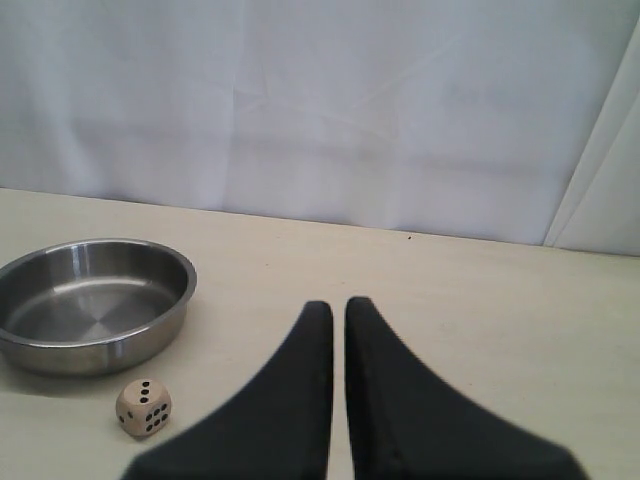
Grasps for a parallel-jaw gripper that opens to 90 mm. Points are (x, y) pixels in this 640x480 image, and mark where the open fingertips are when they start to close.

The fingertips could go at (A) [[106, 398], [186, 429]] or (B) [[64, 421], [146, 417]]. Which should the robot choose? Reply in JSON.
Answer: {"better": "A", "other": "finger_hits_object"}

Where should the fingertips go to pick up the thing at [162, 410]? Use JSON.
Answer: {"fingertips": [[111, 393], [178, 439]]}

